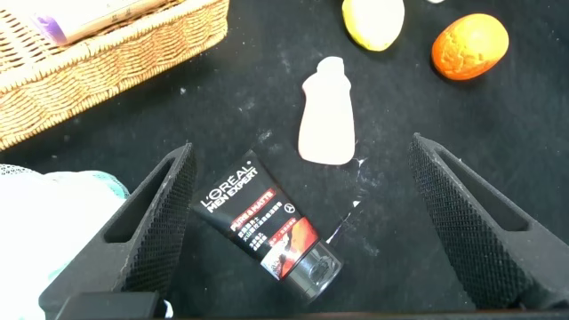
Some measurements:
Is it the case that the spot at x=134, y=212 lies farther from the camera than the black tube at x=267, y=229? True or false?
False.
What distance separates the spot at x=244, y=71 from the camera? Reply in plain English.
It's roughly 29.6 centimeters from the lens.
Checking: how far is the spot at x=245, y=262 from my camera right now? Reply in plain English.
It's 24.1 centimeters away.
Which is the closer of the two, the spot at x=491, y=63 or the spot at x=118, y=140? Reply in plain English.
The spot at x=118, y=140 sits closer.
Kindly provide the distance between the spot at x=363, y=286 and the spot at x=244, y=71. Reply in plain English.
~23.9 centimeters
What's the depth of the spot at x=363, y=286 in this frame? Reply in plain English.
The spot at x=363, y=286 sits about 26.1 centimeters away.
how far is it the spot at x=245, y=262 to the black tube at x=267, y=229
Reply in plain English.
Around 4.2 centimeters.
